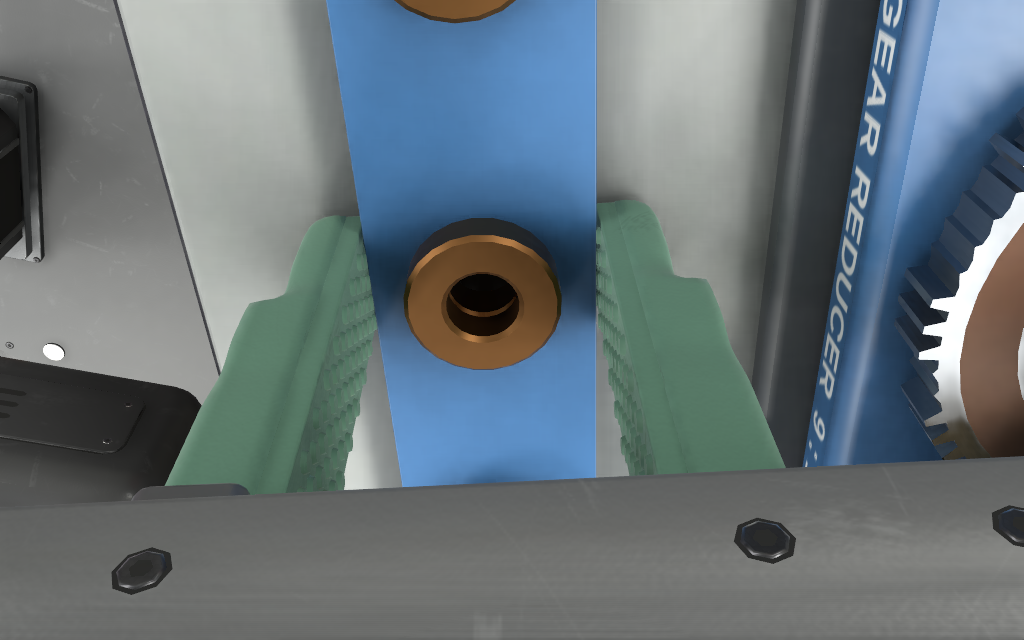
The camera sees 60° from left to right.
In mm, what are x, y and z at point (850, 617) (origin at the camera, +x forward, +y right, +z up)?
(64, 25, -22)

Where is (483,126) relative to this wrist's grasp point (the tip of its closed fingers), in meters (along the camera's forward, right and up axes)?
(-0.023, 0.001, 0.019)

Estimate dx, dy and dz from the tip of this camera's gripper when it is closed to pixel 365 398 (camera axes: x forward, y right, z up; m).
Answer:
(0.018, -0.025, -0.028)

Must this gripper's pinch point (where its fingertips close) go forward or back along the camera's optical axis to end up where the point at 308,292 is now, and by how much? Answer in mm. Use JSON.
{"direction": "back", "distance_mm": 30}

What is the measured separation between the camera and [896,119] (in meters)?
0.131

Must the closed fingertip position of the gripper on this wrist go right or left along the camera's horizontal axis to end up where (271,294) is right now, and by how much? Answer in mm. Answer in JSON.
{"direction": "left", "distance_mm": 41}

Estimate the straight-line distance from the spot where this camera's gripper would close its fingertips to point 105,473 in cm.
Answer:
28.0

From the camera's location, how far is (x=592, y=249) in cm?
15.3

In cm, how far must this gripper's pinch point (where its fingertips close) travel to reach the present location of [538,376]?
2.5

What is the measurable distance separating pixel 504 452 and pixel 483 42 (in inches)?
3.20

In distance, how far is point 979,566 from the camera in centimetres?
6.7

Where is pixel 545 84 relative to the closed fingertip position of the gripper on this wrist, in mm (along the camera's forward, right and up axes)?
(-26, 10, 25)

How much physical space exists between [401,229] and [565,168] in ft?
0.097

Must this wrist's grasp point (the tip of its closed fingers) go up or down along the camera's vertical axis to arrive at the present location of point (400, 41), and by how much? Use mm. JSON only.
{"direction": "up", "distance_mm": 30}

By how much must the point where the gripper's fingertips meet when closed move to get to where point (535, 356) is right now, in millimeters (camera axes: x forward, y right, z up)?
(1, 10, -19)

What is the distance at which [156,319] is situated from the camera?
907mm

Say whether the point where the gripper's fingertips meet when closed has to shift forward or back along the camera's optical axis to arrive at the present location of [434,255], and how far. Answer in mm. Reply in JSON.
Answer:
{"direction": "back", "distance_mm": 20}

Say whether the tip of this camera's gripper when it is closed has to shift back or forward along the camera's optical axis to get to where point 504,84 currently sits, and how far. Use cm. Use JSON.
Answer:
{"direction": "back", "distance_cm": 2.6}

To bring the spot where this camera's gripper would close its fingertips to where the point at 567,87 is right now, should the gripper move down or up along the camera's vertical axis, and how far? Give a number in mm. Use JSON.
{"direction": "up", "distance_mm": 24}

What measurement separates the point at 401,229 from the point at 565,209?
2.8 centimetres
